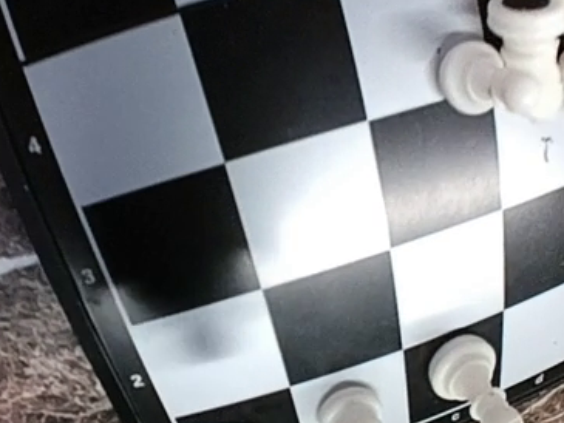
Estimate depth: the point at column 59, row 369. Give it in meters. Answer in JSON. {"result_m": 0.138}
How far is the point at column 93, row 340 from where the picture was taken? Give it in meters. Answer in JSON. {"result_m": 0.118}
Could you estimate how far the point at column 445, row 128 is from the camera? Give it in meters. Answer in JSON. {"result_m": 0.115}
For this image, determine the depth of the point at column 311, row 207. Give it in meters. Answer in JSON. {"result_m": 0.116}
